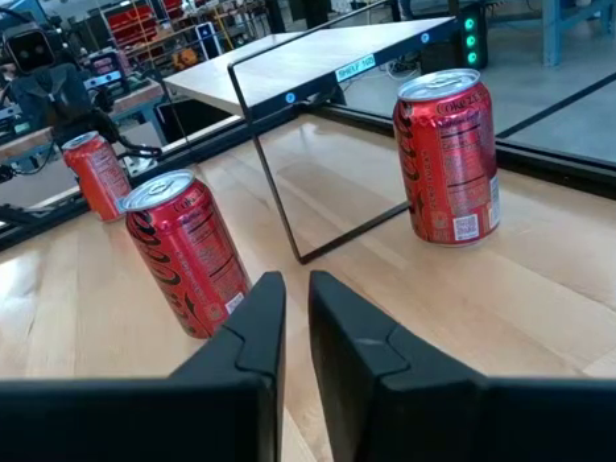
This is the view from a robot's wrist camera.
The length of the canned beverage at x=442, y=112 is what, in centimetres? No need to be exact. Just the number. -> 13
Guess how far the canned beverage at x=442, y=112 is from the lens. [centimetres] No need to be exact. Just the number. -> 28
